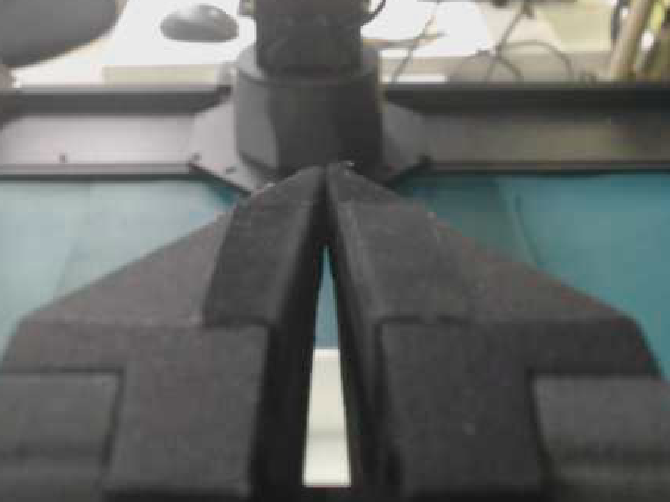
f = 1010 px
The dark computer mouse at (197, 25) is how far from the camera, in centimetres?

about 130.0 cm

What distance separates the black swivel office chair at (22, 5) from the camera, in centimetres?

about 214.9 cm

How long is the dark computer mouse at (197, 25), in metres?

about 0.104 m

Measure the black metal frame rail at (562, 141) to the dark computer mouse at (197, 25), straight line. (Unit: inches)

about 22.6 in

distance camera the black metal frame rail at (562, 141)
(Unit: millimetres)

about 887 mm

